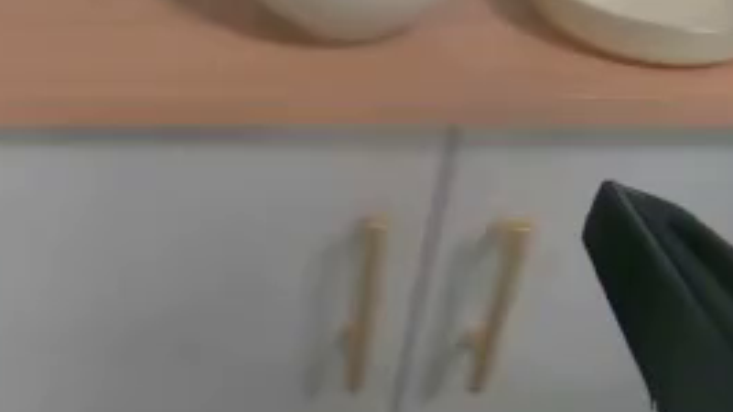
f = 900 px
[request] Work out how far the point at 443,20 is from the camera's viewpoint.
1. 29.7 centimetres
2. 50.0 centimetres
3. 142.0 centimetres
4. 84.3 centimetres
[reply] 2
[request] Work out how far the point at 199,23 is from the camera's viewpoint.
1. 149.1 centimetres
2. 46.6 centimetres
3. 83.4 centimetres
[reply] 2
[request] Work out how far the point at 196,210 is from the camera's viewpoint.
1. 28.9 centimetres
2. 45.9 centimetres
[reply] 2
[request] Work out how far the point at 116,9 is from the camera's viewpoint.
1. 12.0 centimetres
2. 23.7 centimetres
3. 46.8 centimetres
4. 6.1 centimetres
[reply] 3
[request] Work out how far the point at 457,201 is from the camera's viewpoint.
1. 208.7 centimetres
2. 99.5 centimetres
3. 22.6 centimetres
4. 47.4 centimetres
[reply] 4
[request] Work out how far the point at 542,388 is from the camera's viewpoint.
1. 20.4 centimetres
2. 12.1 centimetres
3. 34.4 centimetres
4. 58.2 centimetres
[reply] 4
